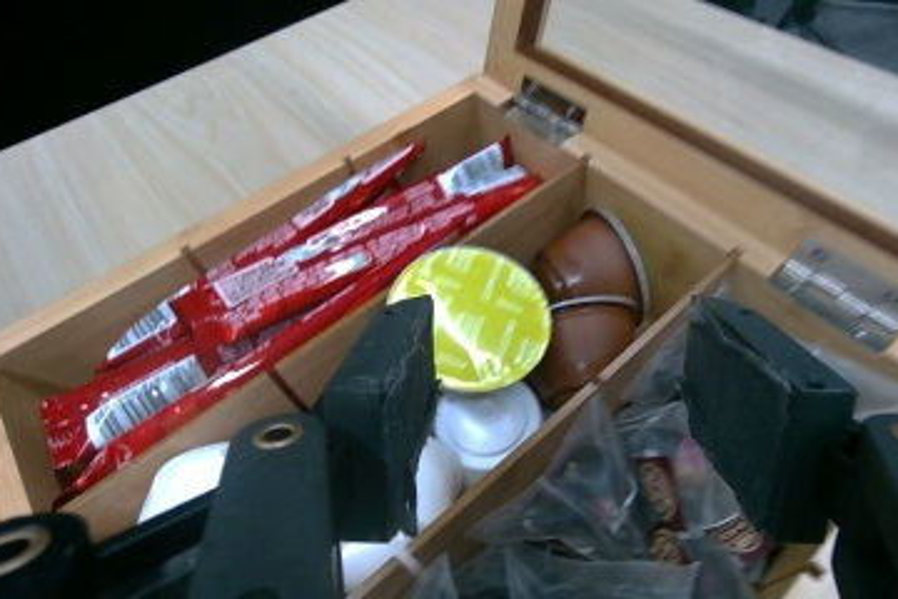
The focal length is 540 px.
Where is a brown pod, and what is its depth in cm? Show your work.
Pixel: (592, 325)
Edge pixels: (530, 381), (616, 303)
Size in the image = sqrt((616 - 530)**2 + (381 - 303)**2) = 116 px
Physical size ~ 4.2 cm
Depth = focal length * physical size / size in the image = 540 * 4.2 / 116 = 19.6 cm
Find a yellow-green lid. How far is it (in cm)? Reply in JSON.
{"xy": [490, 300], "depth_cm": 17.8}
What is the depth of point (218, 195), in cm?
32.5
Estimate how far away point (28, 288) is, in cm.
29.0
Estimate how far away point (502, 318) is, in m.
0.176
